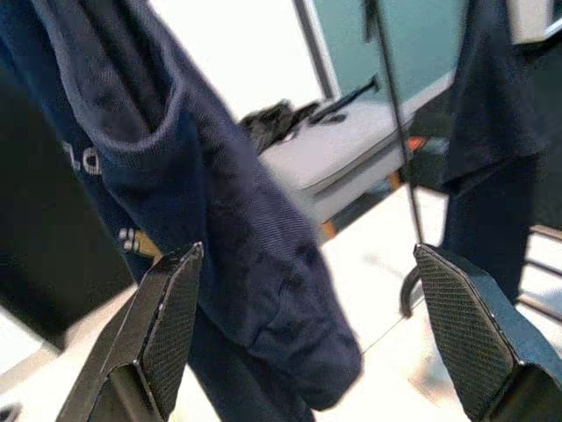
Compute the depth of the point at x=105, y=338 in camera coordinates. Roughly is fine. Answer in a sentence.
Answer: From the viewpoint of this photo, the point at x=105, y=338 is 7 centimetres away.
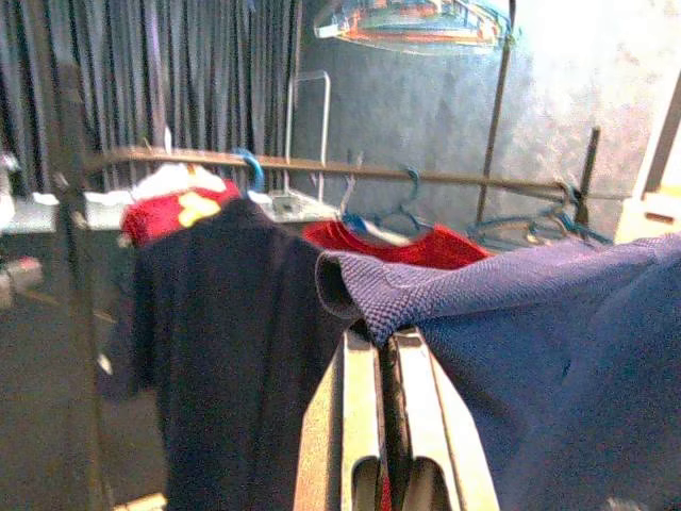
Compute the depth of the point at x=490, y=332 in camera coordinates. Roughly is fine. Answer in a sentence.
Answer: From the viewpoint of this photo, the point at x=490, y=332 is 12 centimetres away.
